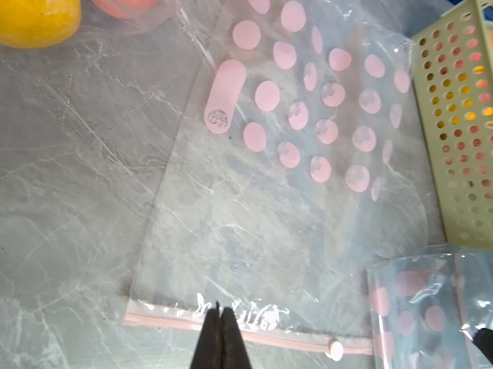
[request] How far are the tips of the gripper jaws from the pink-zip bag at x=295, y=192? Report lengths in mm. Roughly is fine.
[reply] 180
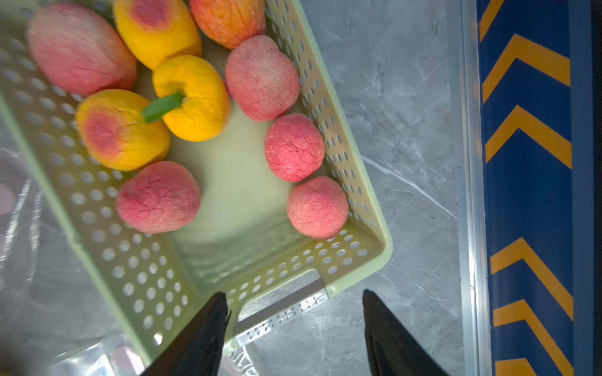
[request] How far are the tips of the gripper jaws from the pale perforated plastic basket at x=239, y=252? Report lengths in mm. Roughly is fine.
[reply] 158
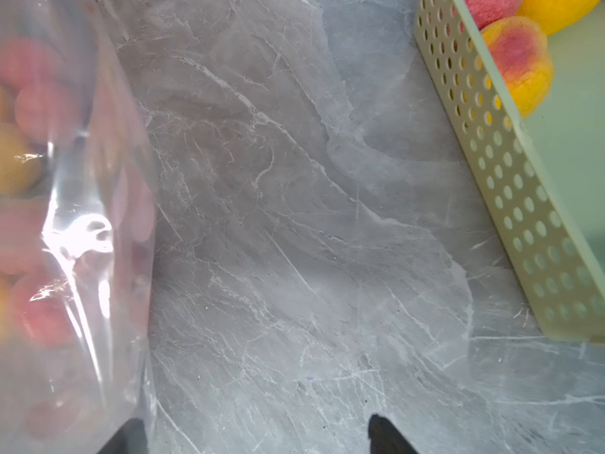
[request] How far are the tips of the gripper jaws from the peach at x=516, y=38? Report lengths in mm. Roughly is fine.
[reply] 280
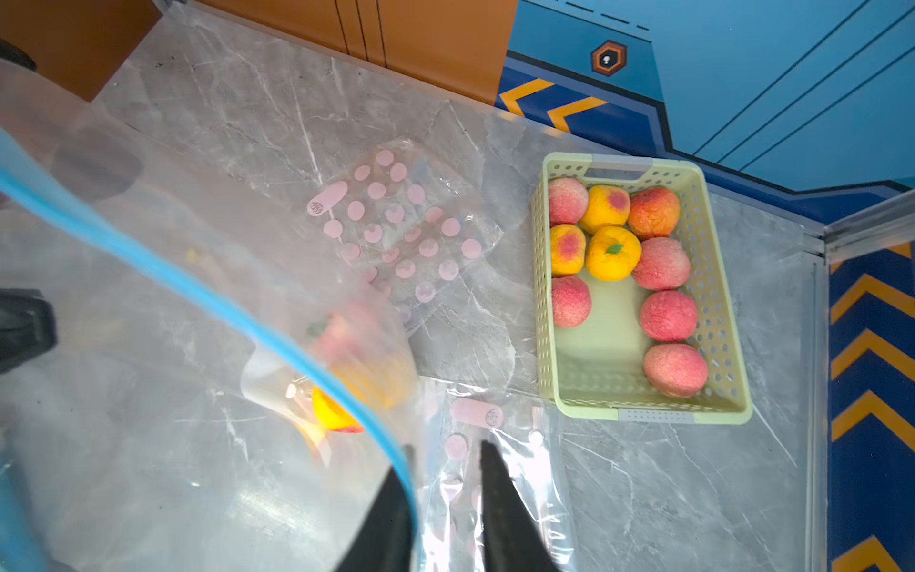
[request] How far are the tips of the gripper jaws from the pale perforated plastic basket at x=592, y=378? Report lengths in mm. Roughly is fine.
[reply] 376
